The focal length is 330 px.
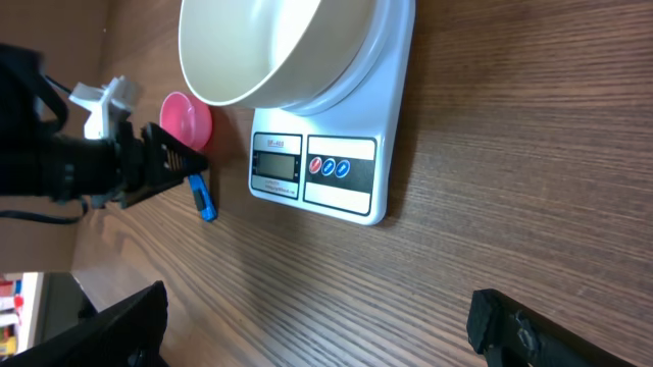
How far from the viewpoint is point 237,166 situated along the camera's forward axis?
37.3 cm

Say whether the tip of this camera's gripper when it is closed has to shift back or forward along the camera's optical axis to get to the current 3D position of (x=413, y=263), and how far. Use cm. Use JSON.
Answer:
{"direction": "forward", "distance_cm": 13.0}

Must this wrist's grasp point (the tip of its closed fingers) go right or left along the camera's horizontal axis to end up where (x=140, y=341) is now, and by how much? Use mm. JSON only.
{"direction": "left", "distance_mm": 45}

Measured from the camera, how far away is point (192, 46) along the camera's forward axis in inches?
10.29

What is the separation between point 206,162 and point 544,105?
0.330 m

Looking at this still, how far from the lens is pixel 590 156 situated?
0.166 m

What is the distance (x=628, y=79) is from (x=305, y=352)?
0.928ft

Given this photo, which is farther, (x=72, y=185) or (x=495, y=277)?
(x=72, y=185)

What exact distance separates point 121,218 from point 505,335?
26.64 inches

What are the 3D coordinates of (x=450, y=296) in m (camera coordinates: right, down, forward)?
(0.080, 0.071, 0.206)

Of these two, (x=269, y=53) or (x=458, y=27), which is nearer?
(x=458, y=27)

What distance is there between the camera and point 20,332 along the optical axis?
5.739ft

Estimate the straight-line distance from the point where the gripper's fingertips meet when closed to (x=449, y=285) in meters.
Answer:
0.141

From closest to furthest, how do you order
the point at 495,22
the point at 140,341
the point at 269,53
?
the point at 140,341
the point at 495,22
the point at 269,53

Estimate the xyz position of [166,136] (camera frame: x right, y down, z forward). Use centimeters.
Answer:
(-16.1, -4.8, 34.0)

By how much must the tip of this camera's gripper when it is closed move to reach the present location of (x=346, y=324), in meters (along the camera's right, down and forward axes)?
(0.018, 0.076, 0.162)

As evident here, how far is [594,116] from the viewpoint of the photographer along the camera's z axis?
0.167 metres

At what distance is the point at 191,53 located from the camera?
259 millimetres

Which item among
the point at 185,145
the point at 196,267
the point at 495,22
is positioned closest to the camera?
the point at 495,22

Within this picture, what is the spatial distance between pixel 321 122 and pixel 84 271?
77.2 centimetres

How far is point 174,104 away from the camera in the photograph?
1.354 feet

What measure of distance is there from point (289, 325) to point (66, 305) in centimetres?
227.6

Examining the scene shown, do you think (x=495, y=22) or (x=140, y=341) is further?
(x=495, y=22)

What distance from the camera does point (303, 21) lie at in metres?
0.261

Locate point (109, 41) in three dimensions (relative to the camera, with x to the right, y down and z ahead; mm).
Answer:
(-501, -332, 769)

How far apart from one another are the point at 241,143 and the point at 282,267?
0.149 m

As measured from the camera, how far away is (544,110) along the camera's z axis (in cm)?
18.2
